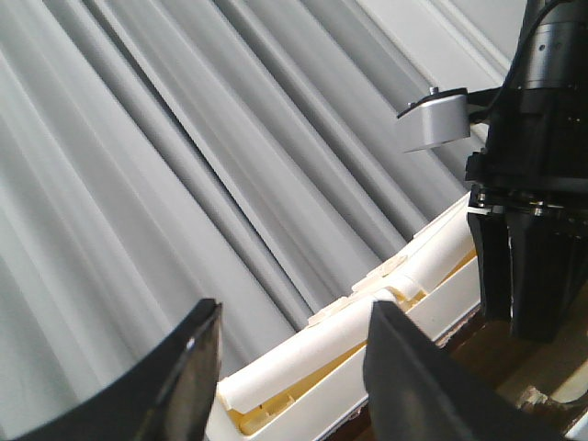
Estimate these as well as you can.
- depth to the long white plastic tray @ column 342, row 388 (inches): 12.5
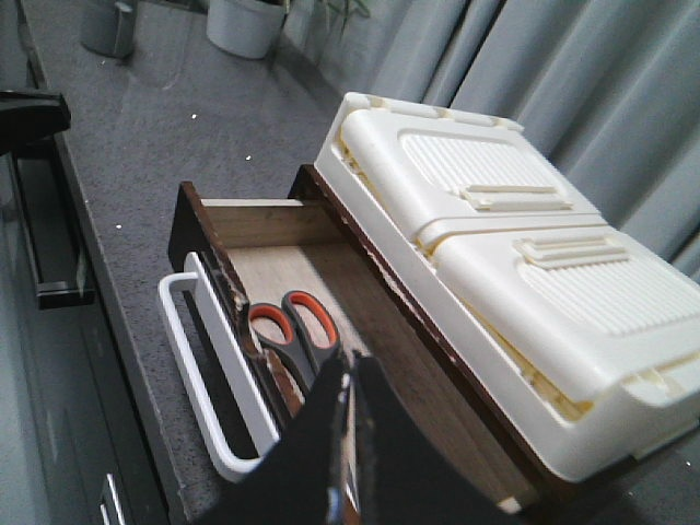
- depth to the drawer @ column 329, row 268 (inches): 20.3
